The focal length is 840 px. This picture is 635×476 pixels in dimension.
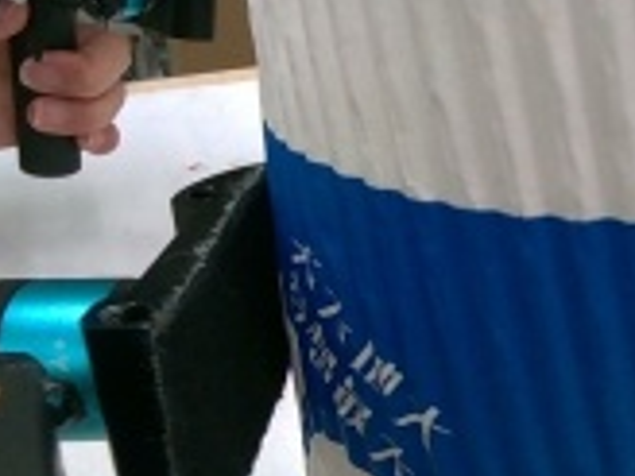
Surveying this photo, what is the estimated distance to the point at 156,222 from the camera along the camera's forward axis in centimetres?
43.2

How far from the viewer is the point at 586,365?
69mm

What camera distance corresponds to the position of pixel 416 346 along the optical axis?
76 millimetres

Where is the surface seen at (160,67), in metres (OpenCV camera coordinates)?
(-0.398, -0.449, 2.374)

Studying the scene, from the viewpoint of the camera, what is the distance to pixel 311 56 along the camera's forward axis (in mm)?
74

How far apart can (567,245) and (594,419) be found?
1.7cm

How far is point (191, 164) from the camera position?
0.493 meters

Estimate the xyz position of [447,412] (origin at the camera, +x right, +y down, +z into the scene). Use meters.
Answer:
(0.012, 0.016, 0.076)

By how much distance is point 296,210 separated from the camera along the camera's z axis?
0.084 m

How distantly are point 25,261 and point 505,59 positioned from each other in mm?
373

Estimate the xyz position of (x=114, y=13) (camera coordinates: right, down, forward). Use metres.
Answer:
(-0.059, -0.068, 0.274)

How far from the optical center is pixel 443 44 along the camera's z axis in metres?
0.063

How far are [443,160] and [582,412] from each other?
2.6 centimetres

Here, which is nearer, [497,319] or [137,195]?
[497,319]

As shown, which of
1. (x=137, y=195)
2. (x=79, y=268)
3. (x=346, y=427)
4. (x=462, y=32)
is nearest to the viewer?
(x=462, y=32)

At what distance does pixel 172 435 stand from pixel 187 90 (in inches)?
21.27

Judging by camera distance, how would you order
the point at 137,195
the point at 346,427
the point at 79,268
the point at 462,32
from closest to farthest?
the point at 462,32, the point at 346,427, the point at 79,268, the point at 137,195

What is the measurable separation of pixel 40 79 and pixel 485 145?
12.18 inches

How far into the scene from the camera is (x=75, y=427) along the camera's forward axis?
87 millimetres

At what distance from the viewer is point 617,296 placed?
66 mm

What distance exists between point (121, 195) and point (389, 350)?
39.7 cm

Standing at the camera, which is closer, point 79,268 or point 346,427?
point 346,427

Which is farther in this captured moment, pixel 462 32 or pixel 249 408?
pixel 249 408
